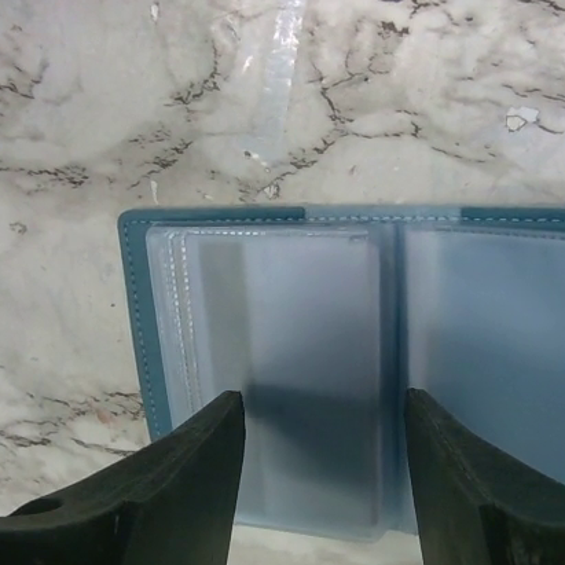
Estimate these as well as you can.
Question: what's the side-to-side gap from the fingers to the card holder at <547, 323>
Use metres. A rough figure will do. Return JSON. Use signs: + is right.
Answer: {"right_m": 0.05}

